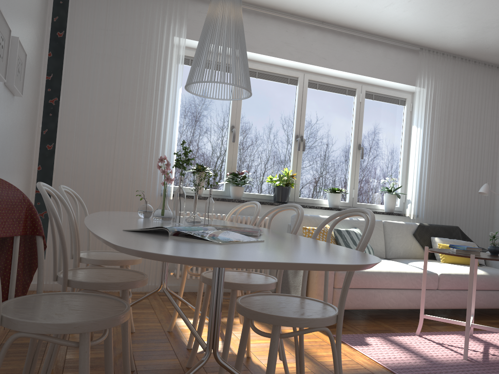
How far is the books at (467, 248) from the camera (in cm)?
311.0
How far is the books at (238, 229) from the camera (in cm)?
180.1
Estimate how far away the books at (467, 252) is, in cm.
313.0
